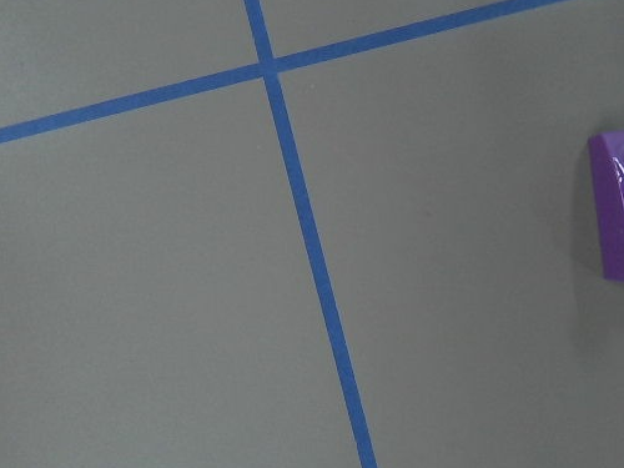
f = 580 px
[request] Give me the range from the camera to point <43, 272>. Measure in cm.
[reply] From the viewpoint of this photo, point <43, 272> is 39.3 cm away.
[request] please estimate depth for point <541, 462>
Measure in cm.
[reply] The depth at point <541, 462> is 37.4 cm.
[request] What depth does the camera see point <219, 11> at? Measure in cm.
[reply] Relative to the camera, point <219, 11> sits at a depth of 39.2 cm.
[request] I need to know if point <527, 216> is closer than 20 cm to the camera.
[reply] nope
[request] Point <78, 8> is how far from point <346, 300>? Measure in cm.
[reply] Point <78, 8> lies at a distance from point <346, 300> of about 26.5 cm.
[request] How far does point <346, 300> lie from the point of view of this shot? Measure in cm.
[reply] Seen from the camera, point <346, 300> lies at a depth of 38.3 cm.
